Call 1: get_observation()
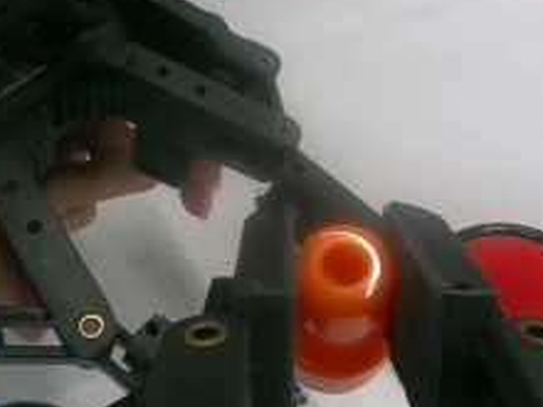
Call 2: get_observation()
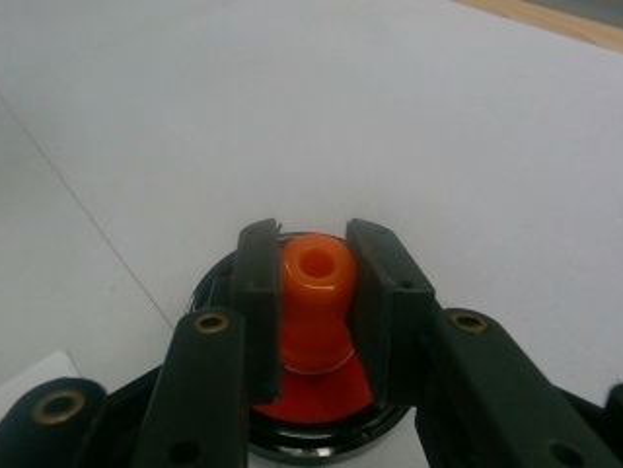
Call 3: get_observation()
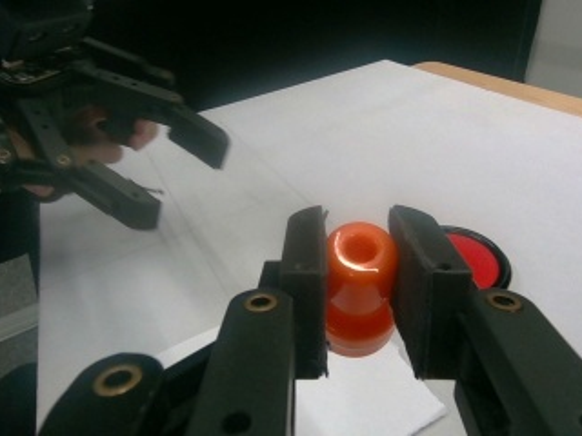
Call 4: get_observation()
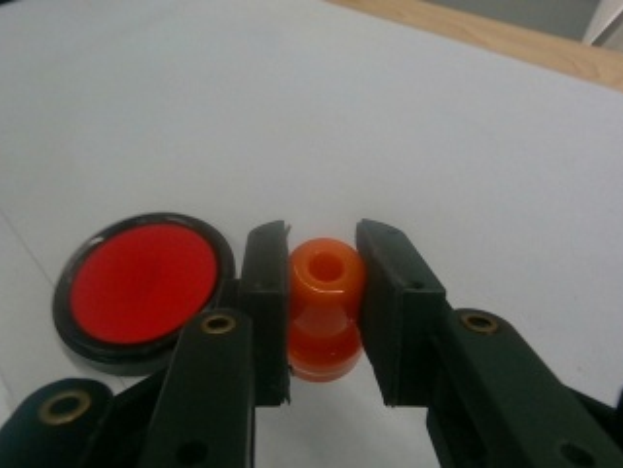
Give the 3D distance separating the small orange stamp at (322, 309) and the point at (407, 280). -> 2.2 cm
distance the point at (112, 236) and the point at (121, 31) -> 24.4 cm
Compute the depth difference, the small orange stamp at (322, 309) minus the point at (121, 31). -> -24.3 cm
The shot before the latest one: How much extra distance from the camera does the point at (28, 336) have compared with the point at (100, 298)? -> 91.7 cm
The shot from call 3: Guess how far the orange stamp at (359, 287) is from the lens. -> 8.9 cm
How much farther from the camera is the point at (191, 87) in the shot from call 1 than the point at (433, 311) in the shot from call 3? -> 6.2 cm
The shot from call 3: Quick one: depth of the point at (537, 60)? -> 148.9 cm
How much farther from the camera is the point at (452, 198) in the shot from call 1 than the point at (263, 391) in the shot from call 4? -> 18.2 cm
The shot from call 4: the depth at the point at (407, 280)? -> 7.8 cm
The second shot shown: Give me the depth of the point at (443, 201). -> 17.5 cm
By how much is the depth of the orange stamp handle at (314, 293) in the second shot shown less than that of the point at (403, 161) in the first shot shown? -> 19.4 cm
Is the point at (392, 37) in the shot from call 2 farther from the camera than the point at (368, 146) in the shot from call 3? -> no
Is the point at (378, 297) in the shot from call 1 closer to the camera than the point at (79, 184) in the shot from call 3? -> yes
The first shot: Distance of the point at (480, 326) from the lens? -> 7.4 cm
